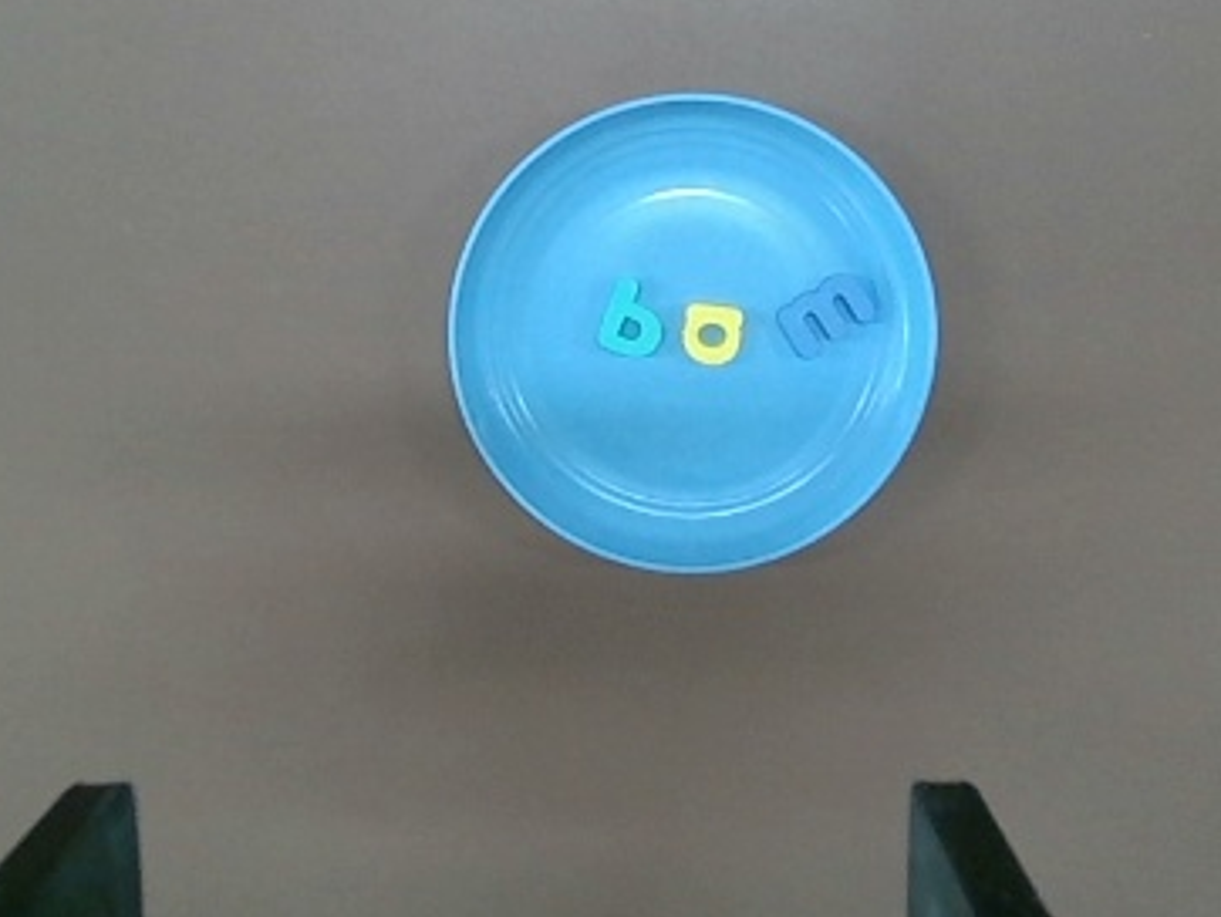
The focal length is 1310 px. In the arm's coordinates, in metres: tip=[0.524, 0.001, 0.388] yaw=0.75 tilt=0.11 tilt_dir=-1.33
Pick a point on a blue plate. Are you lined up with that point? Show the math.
Blue plate: pixel (693, 305)
Where the gripper would land: (636, 297)
Gap right in the image ~ 0.023 m
Gap up in the image ~ -0.004 m
Image right, in the arm's axes = (cos(yaw), sin(yaw)) = (cos(0.75), sin(0.75)) = (0.732, 0.682)
Image up, in the arm's axes = (-sin(yaw), cos(yaw)) = (-0.682, 0.732)
Move = gap right * image right + gap up * image up = 0.023 * (0.732, 0.682) + (-0.004) * (-0.682, 0.732) = (0.020, 0.013) m
Goal = tip + move = (0.524, 0.001) + (0.020, 0.013) = (0.544, 0.014) m
Length of the move = sqrt(0.020**2 + 0.013**2) = 0.024 m
Lined up (within 0.02 m)? 0.024 >= 0.02, so no
